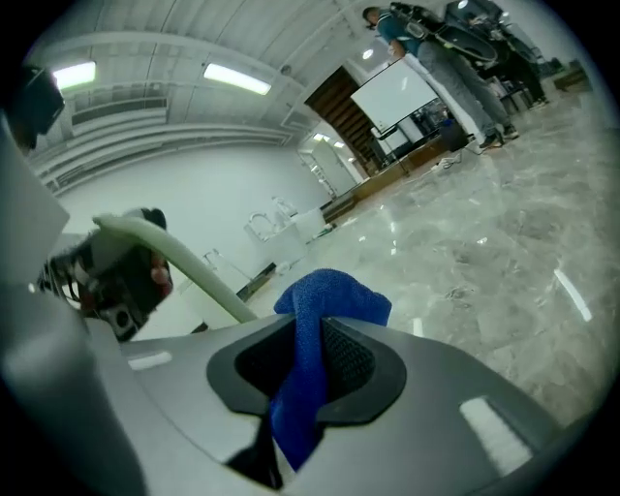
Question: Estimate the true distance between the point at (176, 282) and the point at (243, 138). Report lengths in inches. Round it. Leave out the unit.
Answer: 113

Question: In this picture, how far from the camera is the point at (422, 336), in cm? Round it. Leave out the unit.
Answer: 23

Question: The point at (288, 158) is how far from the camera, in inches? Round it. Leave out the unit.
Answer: 143

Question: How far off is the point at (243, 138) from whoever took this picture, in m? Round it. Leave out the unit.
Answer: 2.47

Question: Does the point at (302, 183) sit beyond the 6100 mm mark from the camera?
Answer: no

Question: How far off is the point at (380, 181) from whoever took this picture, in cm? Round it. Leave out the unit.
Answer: 249

